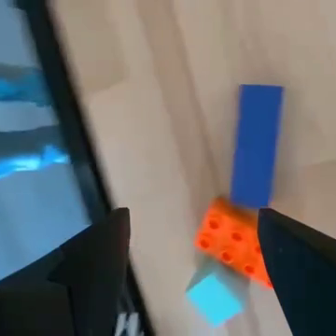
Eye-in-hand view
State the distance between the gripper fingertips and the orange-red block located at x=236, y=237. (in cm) 8.2 centimetres from the fingertips.
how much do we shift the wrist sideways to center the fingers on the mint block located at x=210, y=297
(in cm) For the mint block located at x=210, y=297: 1.5 centimetres right.
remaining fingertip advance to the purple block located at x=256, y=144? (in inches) Around 2.9 inches to go.
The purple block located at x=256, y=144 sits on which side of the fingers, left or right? It's right for the purple block located at x=256, y=144.
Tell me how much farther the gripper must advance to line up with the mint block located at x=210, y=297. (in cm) About 5.2 centimetres along the axis.
